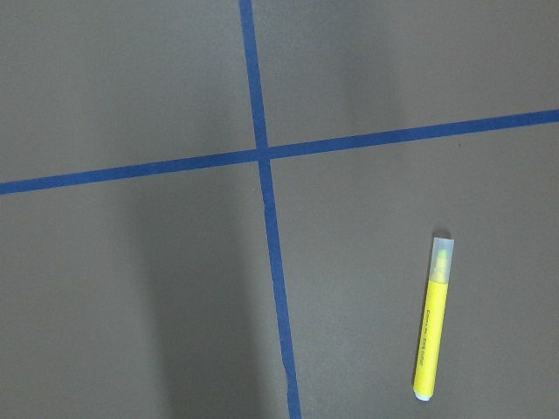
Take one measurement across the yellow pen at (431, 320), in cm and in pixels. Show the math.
True size ≈ 13.4 cm
Edges: (421, 399), (443, 239)
Size in pixels = √((443 - 421)² + (399 - 239)²) = 162 px
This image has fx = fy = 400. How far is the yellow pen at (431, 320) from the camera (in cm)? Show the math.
Distance from the camera = focal length × true size / size in pixels = 400 × 13.4 / 162 = 33.1 cm
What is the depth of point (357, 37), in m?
0.322
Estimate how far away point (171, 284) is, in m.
0.345
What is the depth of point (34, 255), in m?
0.352
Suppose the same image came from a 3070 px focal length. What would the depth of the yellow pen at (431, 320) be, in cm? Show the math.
Distance from the camera = focal length × true size / size in pixels = 3070 × 13.4 / 162 = 253.9 cm
